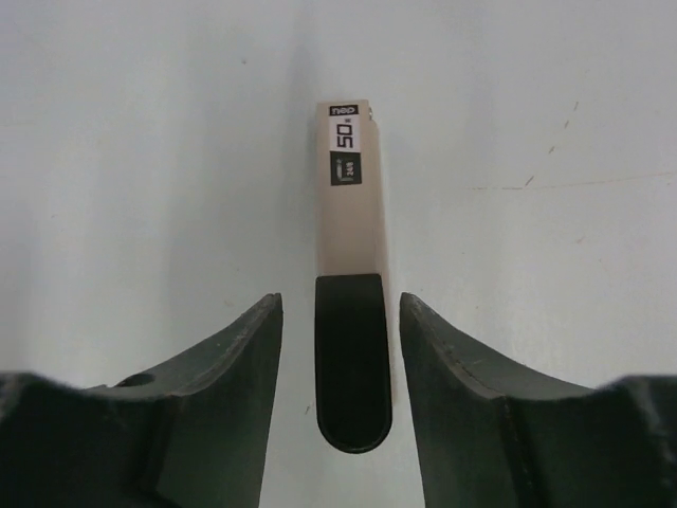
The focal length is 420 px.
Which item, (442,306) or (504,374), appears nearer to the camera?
(504,374)

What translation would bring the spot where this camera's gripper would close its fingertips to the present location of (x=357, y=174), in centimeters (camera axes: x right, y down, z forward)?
(0.7, -5.1, 2.0)

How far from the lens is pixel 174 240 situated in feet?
0.699

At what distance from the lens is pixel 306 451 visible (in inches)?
7.76

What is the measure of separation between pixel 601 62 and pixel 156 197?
0.786 ft

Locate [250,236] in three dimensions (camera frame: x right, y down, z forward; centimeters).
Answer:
(-4.7, -1.0, 21.0)

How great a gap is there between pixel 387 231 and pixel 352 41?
0.339 ft

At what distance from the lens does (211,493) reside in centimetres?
7.8

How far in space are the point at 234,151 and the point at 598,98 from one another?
187mm

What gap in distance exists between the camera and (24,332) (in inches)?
8.44

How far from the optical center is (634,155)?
0.661ft

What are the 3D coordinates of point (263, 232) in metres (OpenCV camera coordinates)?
(-0.040, -0.013, 0.210)

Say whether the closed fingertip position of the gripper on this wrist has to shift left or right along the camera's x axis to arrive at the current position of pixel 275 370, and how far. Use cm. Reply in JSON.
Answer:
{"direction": "left", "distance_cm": 2.1}

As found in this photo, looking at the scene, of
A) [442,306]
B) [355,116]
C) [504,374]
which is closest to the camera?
[504,374]

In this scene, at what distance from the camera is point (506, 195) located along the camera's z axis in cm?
20.4

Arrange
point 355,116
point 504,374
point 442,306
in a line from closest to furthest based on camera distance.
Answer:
point 504,374 < point 355,116 < point 442,306

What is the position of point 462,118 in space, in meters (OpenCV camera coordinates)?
(0.061, -0.071, 0.210)

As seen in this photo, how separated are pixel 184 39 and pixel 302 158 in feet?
0.315

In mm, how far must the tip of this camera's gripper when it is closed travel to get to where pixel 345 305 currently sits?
3

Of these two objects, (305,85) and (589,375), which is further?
(305,85)

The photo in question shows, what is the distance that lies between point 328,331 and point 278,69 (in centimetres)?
14.8

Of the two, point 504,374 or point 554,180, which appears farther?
point 554,180

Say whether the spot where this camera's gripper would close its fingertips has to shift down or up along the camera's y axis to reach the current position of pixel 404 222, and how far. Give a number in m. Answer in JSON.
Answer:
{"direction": "up", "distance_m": 0.034}

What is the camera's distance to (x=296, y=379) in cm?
20.1

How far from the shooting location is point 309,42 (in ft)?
0.720

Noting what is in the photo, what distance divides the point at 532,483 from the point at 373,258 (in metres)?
0.110

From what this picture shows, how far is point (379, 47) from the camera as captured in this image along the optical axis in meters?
0.217
